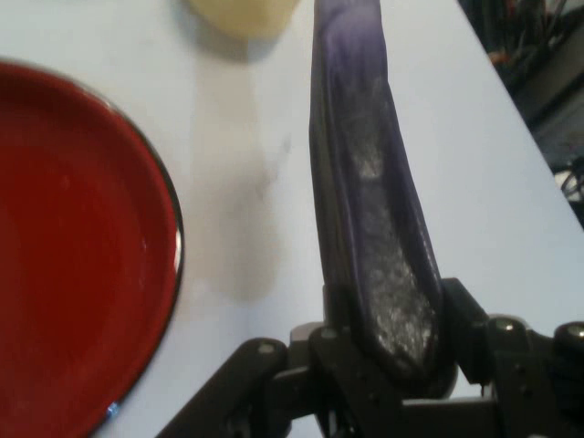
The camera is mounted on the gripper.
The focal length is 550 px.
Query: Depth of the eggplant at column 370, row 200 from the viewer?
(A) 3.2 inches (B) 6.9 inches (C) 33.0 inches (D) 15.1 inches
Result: (B) 6.9 inches
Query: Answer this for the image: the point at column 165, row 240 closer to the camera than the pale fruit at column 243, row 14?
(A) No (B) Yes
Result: (B) Yes
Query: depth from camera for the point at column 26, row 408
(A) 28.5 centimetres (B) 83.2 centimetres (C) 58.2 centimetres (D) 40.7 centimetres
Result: (A) 28.5 centimetres
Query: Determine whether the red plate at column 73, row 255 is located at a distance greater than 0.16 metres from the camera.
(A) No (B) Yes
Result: (B) Yes
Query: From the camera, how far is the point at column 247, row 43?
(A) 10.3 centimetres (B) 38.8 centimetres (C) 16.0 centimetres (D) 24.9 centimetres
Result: (B) 38.8 centimetres
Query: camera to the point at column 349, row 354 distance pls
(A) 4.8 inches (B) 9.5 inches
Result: (A) 4.8 inches
